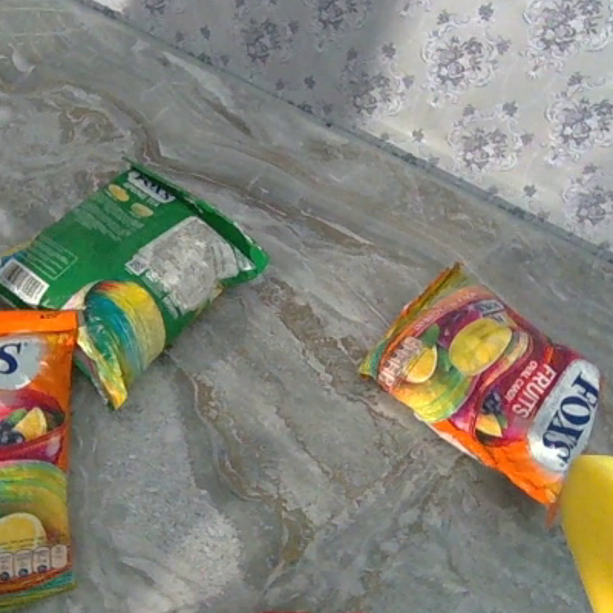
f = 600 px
[request] For someone behind the camera facing the same way, is the orange-yellow packet at <504, 393> on their left-hand side?
[reply] no
[request] If the arm slides the orange-yellow packet at <504, 393> to the right in the image, does that move it away from or toward the green packet at <137, 258>?
[reply] away from
